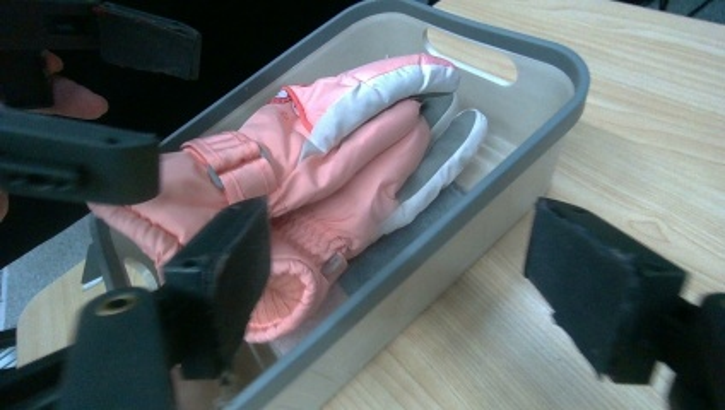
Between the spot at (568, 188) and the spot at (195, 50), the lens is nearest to the spot at (195, 50).
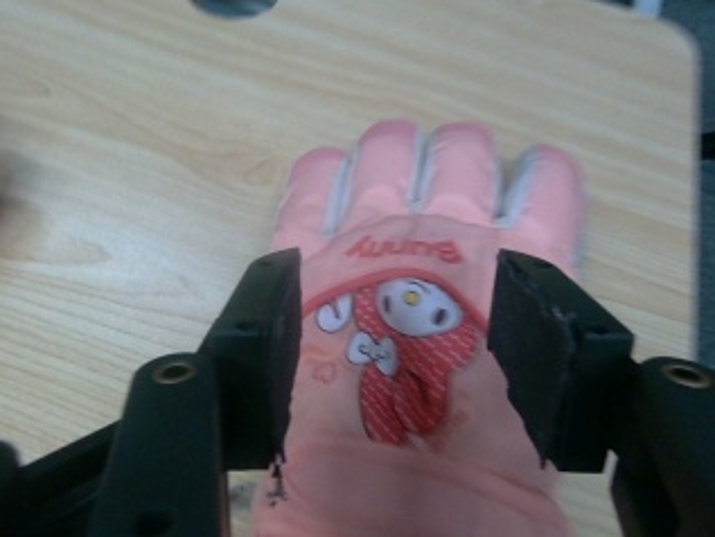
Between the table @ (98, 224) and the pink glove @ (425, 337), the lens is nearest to the pink glove.
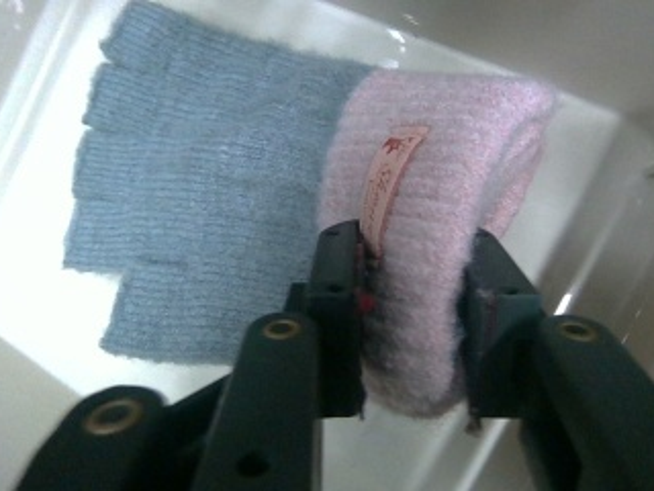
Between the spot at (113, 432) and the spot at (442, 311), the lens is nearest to the spot at (113, 432).
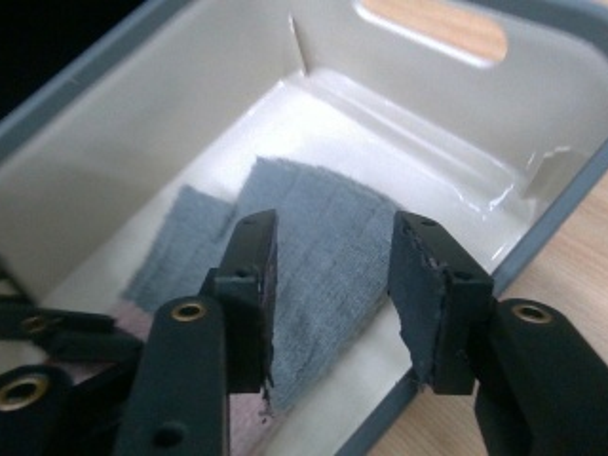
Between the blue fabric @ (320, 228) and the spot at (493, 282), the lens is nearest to the spot at (493, 282).
